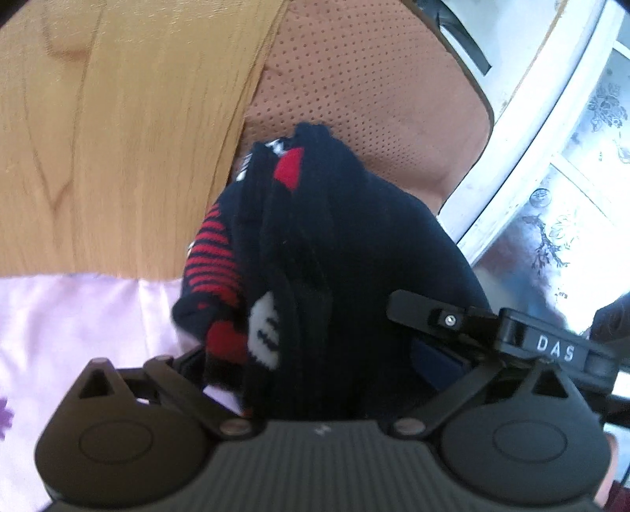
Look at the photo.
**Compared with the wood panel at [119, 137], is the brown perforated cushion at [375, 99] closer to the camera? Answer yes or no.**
No.

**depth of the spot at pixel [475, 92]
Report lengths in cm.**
Looks like 25.7 centimetres.

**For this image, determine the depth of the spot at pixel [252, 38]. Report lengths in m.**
It's about 0.120 metres away.

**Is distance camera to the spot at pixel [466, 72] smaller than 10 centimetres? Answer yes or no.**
No.

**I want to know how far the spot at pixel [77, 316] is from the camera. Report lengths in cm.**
Around 12.2 centimetres.

